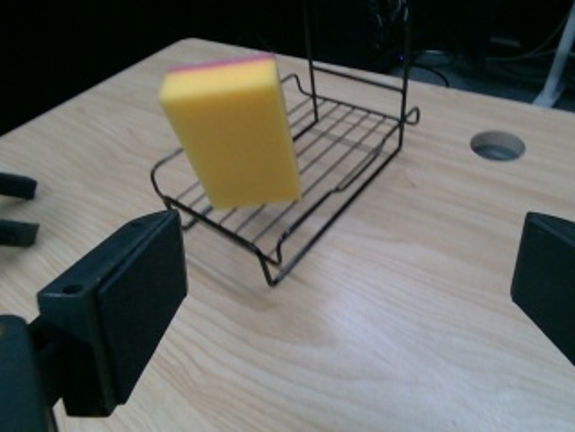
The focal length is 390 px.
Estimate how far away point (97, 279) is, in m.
0.063
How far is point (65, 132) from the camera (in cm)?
49.9
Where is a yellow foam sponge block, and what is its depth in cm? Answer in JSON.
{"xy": [221, 96], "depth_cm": 22.2}
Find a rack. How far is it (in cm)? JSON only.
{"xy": [347, 135], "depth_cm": 41.5}
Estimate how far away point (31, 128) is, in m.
0.517
